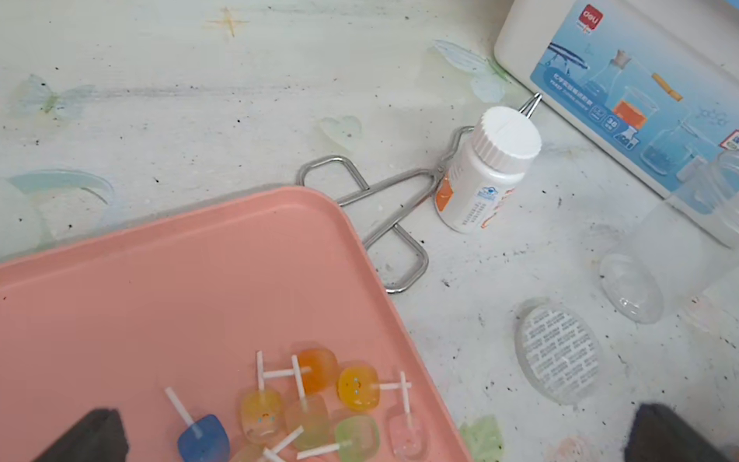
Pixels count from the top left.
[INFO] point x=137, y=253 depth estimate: 31.0 cm
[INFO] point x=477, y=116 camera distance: 45.8 cm
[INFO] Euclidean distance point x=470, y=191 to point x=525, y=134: 5.1 cm
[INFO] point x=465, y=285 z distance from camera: 36.4 cm
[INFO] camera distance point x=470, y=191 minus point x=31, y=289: 6.4 cm
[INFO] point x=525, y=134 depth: 33.0 cm
